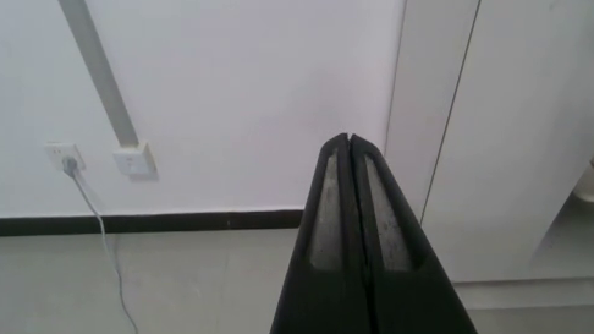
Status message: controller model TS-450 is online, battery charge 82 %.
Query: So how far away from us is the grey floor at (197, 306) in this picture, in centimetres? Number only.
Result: 84.2
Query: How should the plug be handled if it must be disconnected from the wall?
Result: One should grip the body of the plug firmly and pull it straight out, rather than tugging on the cable.
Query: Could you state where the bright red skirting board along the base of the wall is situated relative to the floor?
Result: The skirting board is black rather than red, and it runs along the base of the wall just above the floor.
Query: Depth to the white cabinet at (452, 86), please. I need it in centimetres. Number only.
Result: 44.1
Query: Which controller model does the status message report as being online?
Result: The status message reports that controller model TS-450 is online.
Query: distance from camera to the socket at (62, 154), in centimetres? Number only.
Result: 80.2
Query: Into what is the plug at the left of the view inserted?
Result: A white wall socket.
